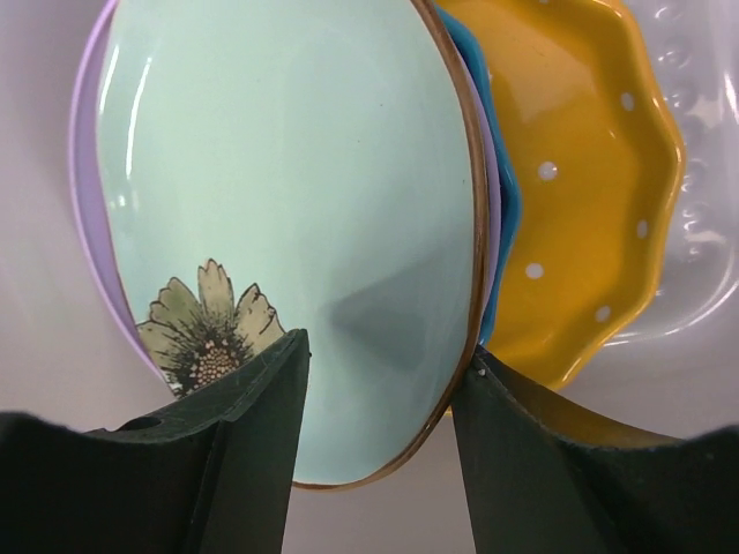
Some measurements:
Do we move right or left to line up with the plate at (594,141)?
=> right
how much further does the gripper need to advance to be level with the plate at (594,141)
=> approximately 71mm
